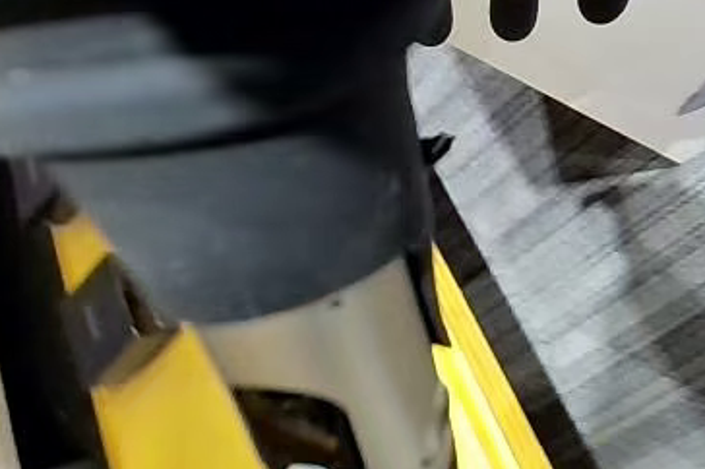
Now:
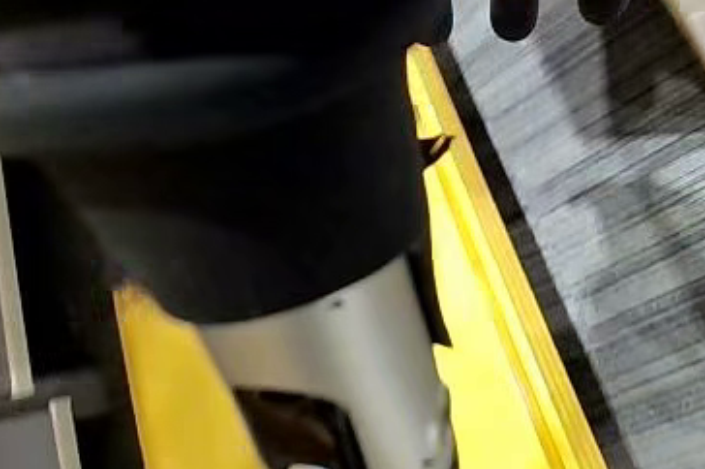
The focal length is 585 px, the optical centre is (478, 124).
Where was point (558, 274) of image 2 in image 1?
[525, 320]
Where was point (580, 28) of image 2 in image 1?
[517, 87]
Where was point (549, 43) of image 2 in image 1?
[493, 102]
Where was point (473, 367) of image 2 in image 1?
hidden
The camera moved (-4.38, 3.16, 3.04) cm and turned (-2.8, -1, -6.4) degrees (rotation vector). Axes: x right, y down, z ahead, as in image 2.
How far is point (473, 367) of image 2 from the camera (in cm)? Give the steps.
Match in image 1: hidden, so can't triangulate
Depth by eye ≈ 44.6 cm
